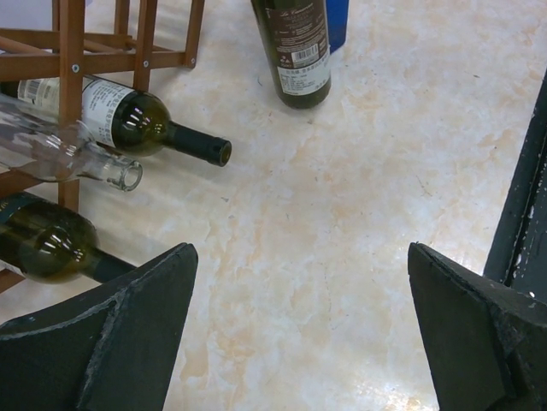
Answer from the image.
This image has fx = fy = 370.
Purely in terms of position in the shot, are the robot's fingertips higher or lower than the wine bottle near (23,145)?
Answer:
lower
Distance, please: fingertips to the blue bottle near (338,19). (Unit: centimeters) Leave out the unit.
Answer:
45.0
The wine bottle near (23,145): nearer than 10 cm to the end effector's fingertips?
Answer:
no
